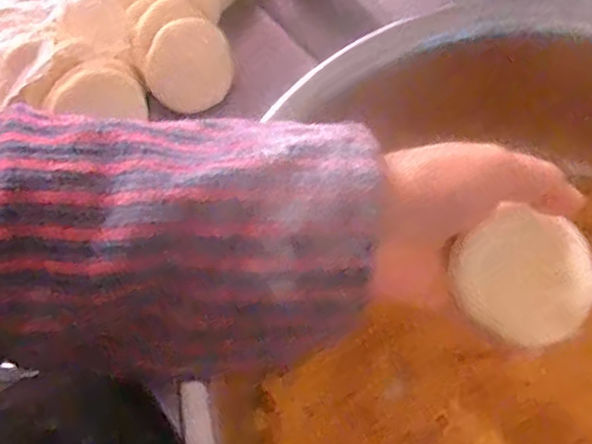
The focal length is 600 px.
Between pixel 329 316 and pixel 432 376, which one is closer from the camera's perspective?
pixel 329 316

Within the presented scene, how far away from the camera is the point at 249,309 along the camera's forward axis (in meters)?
0.24

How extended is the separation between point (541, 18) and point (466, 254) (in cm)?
17.8

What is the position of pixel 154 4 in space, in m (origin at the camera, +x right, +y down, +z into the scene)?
(-0.113, -0.174, 0.476)

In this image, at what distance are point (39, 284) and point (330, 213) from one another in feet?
0.39

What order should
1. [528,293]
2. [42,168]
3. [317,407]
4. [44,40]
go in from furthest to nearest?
1. [44,40]
2. [317,407]
3. [528,293]
4. [42,168]

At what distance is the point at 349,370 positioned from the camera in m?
0.41

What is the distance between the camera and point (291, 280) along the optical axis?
0.785 feet

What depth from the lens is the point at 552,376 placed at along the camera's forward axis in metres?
0.40

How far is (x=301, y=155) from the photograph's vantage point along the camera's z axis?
0.24 m

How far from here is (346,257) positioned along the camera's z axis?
9.37 inches

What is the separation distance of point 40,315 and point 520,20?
0.32 metres

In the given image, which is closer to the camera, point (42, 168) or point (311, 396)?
point (42, 168)

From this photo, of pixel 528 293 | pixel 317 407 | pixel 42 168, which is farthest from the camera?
pixel 317 407

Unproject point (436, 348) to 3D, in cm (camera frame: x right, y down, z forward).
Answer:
(9.6, 8.7, 41.6)

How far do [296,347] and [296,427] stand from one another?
136mm

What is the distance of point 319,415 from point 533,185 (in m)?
0.20

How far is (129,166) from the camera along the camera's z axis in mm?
243

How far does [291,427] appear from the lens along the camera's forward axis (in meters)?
0.37

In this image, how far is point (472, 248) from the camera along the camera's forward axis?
0.983ft

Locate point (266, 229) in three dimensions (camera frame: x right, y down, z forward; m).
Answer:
(-0.012, 0.003, 0.237)

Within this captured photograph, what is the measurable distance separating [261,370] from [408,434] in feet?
0.35

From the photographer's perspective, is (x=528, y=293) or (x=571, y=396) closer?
(x=528, y=293)
